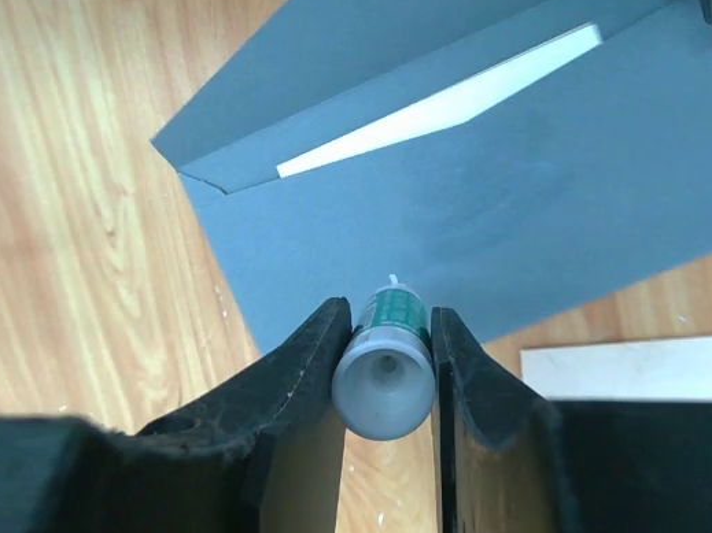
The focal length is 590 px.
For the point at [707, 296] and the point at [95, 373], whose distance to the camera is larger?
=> point at [95, 373]
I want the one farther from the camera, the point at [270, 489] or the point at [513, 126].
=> point at [513, 126]
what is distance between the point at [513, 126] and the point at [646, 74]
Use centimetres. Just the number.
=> 5.2
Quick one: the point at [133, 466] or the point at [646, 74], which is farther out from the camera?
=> point at [646, 74]
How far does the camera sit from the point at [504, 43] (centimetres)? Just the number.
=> 21.1
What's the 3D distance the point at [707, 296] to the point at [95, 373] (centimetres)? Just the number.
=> 25.0
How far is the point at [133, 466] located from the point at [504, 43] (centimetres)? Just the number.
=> 20.6
